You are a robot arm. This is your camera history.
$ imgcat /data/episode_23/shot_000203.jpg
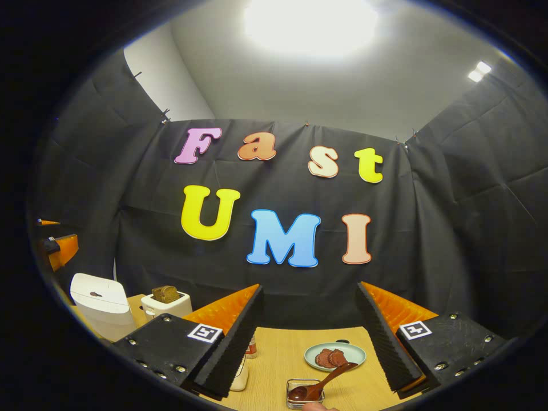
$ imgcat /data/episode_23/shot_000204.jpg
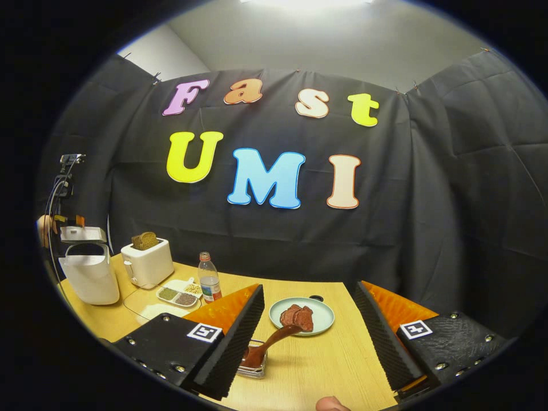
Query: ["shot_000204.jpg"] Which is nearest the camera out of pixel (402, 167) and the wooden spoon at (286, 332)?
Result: The wooden spoon at (286, 332) is closest.
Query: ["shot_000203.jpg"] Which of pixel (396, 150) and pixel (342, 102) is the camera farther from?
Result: Pixel (342, 102) lies farther out.
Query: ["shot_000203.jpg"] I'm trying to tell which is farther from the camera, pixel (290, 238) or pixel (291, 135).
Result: That would be pixel (291, 135).
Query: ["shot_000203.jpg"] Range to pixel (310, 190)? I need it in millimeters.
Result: Approximately 948mm.
